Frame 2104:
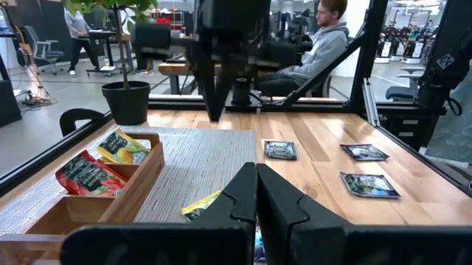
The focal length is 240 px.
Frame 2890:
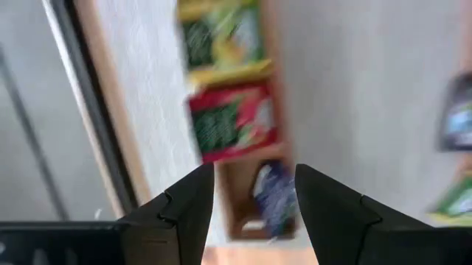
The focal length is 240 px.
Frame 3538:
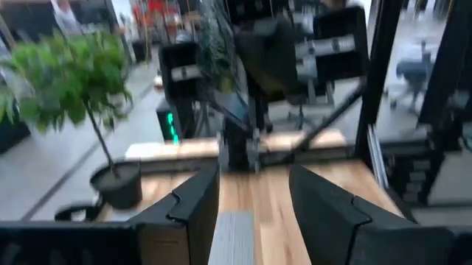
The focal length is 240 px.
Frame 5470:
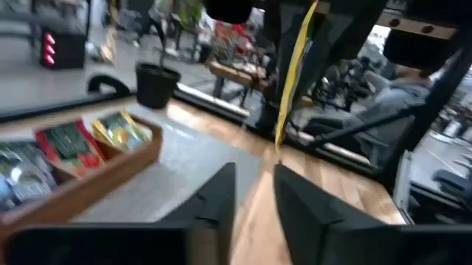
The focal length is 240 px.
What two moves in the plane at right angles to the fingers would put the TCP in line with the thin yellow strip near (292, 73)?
right 20 millimeters and up 42 millimeters

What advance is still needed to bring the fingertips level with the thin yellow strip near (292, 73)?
40 millimeters

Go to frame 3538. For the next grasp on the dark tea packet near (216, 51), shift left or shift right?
left

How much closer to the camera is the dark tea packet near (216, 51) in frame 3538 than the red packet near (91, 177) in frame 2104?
102 millimeters

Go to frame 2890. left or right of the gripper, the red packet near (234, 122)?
left

